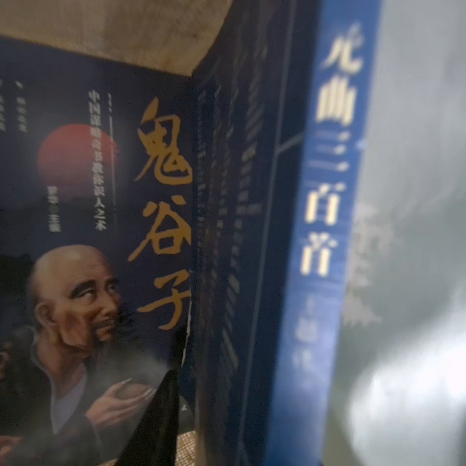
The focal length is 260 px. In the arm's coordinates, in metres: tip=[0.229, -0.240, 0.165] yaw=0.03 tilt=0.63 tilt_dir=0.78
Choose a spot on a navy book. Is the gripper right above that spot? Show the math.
Navy book: pixel (137, 202)
Where the gripper would land: (161, 316)
Error right in the image ≈ -0.012 m
Error up in the image ≈ 0.063 m
Image right, in the arm's axes = (cos(yaw), sin(yaw)) = (cos(0.03), sin(0.03)) = (1.000, 0.030)
Image up, in the arm's axes = (-sin(yaw), cos(yaw)) = (-0.030, 1.000)
Move = error right × image right + error up × image up = -0.012 × (1.000, 0.030) + 0.063 × (-0.030, 1.000) = (-0.014, 0.063) m
Goal = tip + move = (0.229, -0.240) + (-0.014, 0.063) = (0.215, -0.177) m
Length of the move = √((-0.014)² + 0.063²) = 0.065 m
Lined up (within 0.02 m)? 0.065 ≥ 0.02, so no
